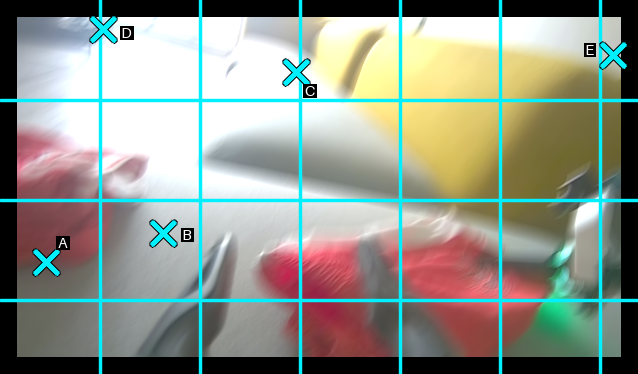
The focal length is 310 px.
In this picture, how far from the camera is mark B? about 26.2 cm
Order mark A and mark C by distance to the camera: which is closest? mark A
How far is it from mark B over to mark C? about 148.2 cm
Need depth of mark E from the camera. about 78.9 cm
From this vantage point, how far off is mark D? about 219.4 cm
